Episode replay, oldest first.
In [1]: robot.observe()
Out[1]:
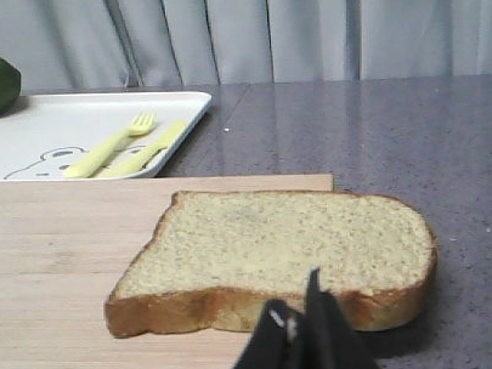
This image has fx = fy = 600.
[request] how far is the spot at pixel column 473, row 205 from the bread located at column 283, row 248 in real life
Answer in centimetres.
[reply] 17 centimeters
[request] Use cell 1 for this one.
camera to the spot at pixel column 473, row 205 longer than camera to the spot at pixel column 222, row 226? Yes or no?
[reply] yes
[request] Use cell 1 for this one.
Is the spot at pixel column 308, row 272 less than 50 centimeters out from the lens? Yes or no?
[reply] yes
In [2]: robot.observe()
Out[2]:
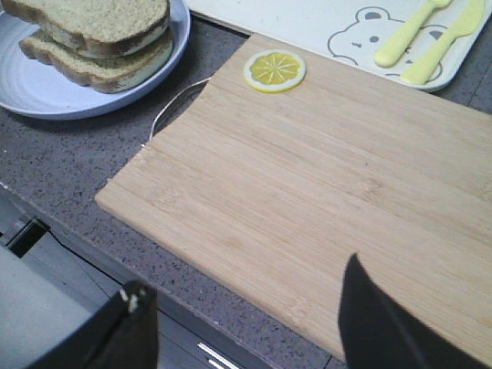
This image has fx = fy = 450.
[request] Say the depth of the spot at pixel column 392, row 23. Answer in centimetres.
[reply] 48 centimeters
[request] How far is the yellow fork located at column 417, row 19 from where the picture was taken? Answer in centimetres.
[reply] 47 centimeters
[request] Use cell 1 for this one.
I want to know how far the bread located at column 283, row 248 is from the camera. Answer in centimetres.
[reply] 28 centimeters
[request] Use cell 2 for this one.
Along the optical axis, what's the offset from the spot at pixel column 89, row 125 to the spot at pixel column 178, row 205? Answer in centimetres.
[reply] -8 centimeters
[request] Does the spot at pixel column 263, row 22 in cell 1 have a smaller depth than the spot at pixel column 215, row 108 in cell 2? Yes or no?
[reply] no
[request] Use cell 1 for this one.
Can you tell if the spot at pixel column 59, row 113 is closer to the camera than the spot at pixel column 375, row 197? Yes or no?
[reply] no
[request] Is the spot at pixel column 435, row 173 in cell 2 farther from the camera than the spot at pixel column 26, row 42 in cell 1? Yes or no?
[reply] no
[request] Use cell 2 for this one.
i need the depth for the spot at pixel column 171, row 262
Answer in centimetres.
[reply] 34 centimeters
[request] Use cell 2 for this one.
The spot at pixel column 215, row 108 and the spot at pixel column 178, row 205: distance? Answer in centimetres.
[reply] 11 centimeters
